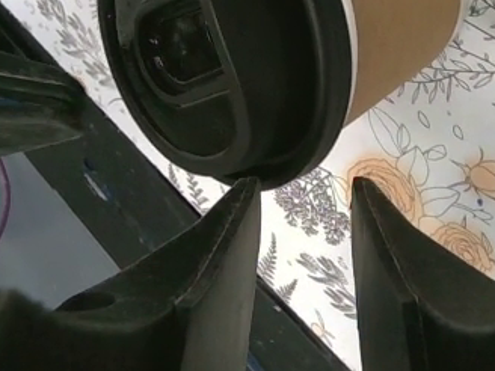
Robot self-check: advance 0.41 inches in gripper direction; still short of the cup at 267,9?
a: Yes
b: No
a: Yes
Is the gripper pointing at the cup at 267,9 tightly enough, meaning within 0.97 inches?
a: No
b: Yes
a: No
